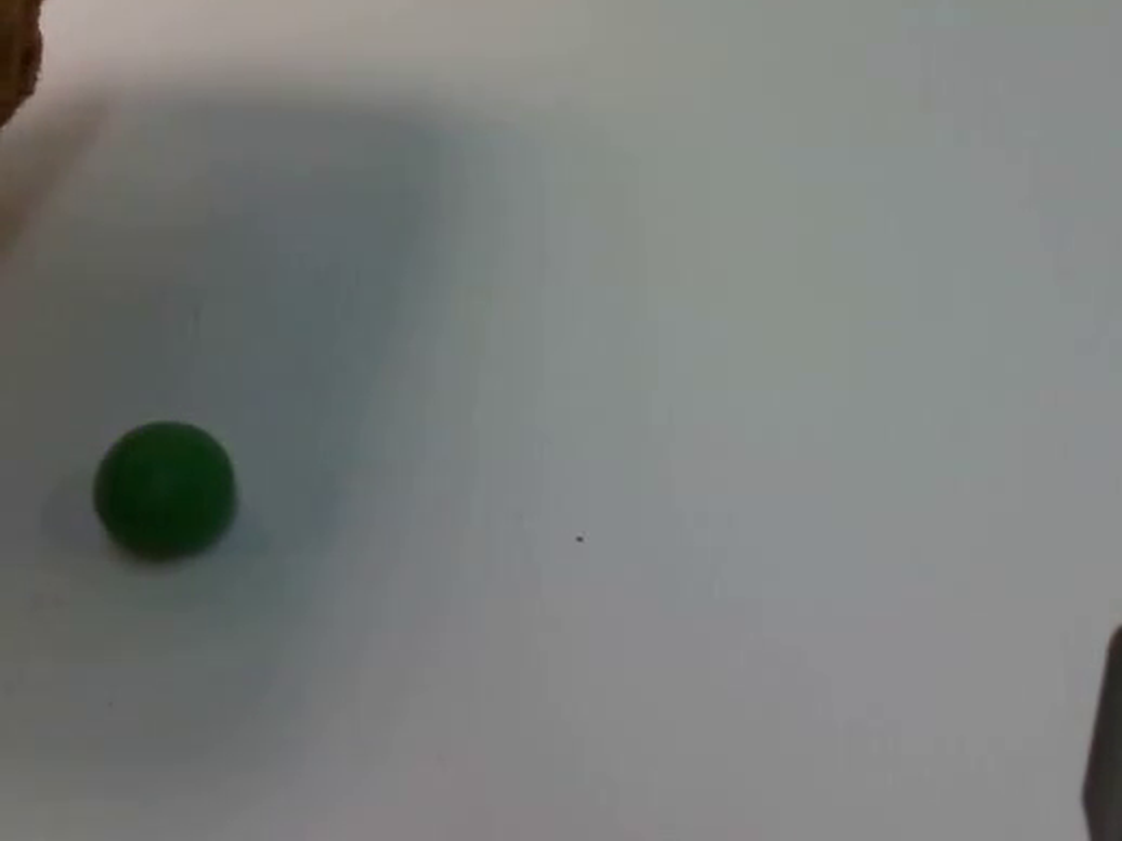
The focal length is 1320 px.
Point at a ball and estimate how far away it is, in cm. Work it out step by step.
Position in the image: (165, 486)
Edge pixels: (164, 421), (164, 562)
Apparent span = 562 - 421 = 141 px
True span ≈ 4.8 cm
Depth = focal length × true span / apparent span = 1320 × 4.8 / 141 = 44.9 cm
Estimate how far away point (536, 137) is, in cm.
59.7
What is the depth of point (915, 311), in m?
0.522
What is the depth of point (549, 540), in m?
0.458
